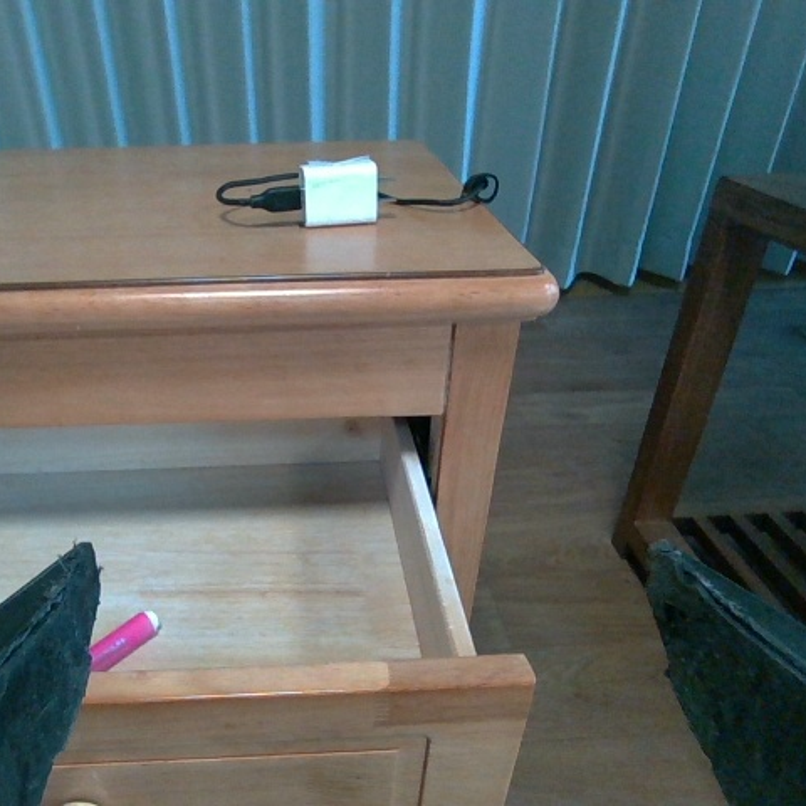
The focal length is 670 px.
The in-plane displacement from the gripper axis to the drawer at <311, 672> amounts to 0.6 cm left and 14.3 cm down.
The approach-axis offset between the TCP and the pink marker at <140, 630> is 20.5 cm.
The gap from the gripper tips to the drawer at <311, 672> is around 17.1 cm.
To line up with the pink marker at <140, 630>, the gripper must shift left.
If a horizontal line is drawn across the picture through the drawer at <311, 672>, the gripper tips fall above it.
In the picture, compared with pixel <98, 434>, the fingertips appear lower.
